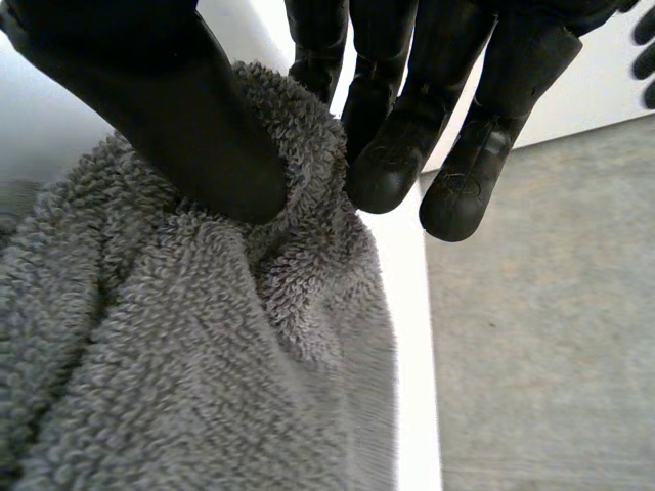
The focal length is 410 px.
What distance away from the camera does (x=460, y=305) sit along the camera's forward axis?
2.284 feet

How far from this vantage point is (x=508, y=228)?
2.407 ft

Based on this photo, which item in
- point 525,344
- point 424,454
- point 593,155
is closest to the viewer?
point 424,454

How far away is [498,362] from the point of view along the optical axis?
2.035 feet

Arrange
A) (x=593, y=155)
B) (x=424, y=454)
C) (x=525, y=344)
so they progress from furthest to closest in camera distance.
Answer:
1. (x=593, y=155)
2. (x=525, y=344)
3. (x=424, y=454)

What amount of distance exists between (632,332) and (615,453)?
165mm

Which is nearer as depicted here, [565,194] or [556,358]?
[556,358]

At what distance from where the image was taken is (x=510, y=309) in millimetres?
656

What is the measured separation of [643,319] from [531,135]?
38.1cm

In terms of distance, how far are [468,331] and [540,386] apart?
0.426ft

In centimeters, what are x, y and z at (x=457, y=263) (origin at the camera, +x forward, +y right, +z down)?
(74.2, 24.7, 3.9)

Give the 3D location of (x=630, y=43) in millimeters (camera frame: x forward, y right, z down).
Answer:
(601, 462, -299)

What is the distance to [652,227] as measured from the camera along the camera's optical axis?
62.3 centimetres

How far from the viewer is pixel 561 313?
617mm

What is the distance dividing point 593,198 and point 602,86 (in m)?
0.188

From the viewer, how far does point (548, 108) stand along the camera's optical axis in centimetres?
71.7

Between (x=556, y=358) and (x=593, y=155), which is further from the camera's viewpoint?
(x=593, y=155)

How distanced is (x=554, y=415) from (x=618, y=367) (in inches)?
4.32

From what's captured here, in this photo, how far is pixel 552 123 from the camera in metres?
0.745

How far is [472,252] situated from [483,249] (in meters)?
0.020

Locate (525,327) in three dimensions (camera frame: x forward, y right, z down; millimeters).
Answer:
(630, 317, 135)

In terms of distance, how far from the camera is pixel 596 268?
628 mm
